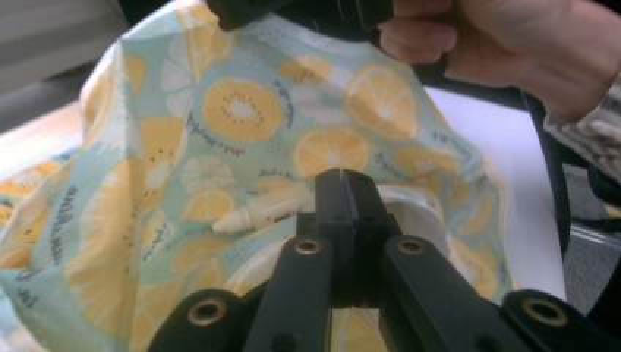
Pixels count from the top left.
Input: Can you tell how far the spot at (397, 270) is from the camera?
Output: about 6.5 cm
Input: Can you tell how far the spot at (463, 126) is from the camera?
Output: about 40.2 cm
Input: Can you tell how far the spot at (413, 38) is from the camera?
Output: about 17.6 cm
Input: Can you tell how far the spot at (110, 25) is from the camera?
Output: about 143.2 cm
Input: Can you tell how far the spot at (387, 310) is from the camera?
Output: about 7.5 cm
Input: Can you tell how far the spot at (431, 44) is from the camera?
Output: about 17.4 cm
